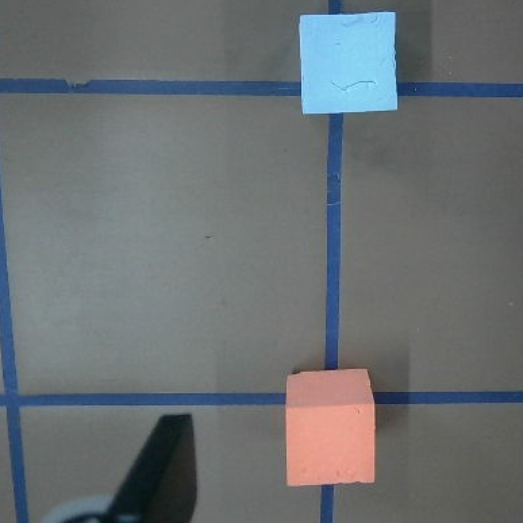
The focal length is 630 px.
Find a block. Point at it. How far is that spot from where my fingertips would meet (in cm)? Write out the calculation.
Where the fingertips would meet: at (381, 425), depth: about 16.0 cm
Block: at (330, 402), depth: about 43.4 cm
Forward = object depth - fingertip depth = 43.4 - 16.0 = 27.4 cm
Right of the fingertips: about -1.5 cm
Down from the fingertips: about 8.3 cm
Straight-line distance = sqrt(forward^2 + right^2 + down^2) = sqrt(27.4^2 + (-1.5)^2 + 8.3^2) = 28.7 cm
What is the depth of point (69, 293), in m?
0.468
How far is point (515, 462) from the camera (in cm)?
50.5
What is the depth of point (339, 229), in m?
0.468
